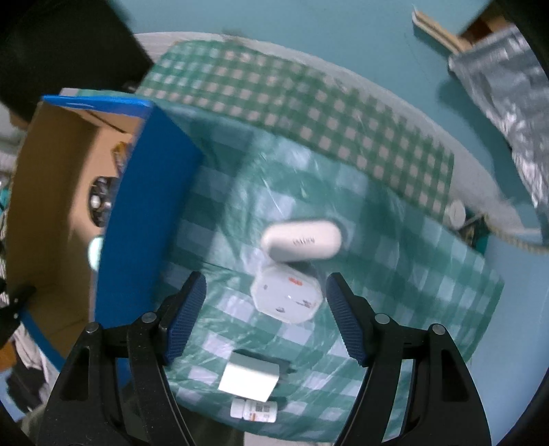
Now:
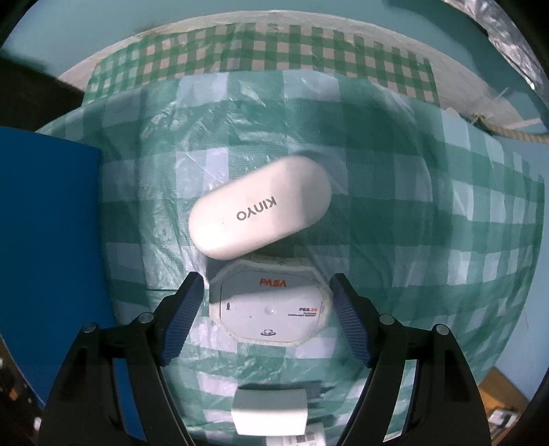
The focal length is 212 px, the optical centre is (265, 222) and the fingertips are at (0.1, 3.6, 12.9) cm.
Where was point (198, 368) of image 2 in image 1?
[212, 328]
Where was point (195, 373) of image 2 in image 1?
[206, 331]
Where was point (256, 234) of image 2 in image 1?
[299, 254]
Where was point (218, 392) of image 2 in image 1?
[214, 352]
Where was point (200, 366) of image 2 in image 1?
[214, 326]
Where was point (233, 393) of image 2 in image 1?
[227, 355]
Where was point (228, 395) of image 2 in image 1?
[221, 355]
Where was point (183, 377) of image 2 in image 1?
[193, 333]
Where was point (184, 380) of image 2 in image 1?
[193, 336]
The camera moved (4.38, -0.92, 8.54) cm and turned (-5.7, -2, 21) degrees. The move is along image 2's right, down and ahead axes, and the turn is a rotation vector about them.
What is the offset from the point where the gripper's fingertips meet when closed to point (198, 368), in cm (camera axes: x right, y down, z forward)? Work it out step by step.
In image 1: (212, 328)
Lens distortion: too large to triangulate
Estimated depth ≈ 13.5 cm
Right of the camera ≈ -5.4 cm
Down from the camera ≈ 11.9 cm
Offset = (right, down, depth) - fingertips = (-5.4, 11.9, 13.5) - (0.1, 3.6, 12.9) = (-5.5, 8.3, 0.6) cm
Would the fingertips close on that exact spot? no
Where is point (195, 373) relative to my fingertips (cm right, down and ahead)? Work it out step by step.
In image 1: (206, 331)
Lens distortion: too large to triangulate
Estimated depth ≈ 13.6 cm
Right of the camera ≈ -5.9 cm
Down from the camera ≈ 12.6 cm
Offset = (right, down, depth) - fingertips = (-5.9, 12.6, 13.6) - (0.1, 3.6, 12.9) = (-6.0, 9.0, 0.7) cm
Would the fingertips close on that exact spot? no
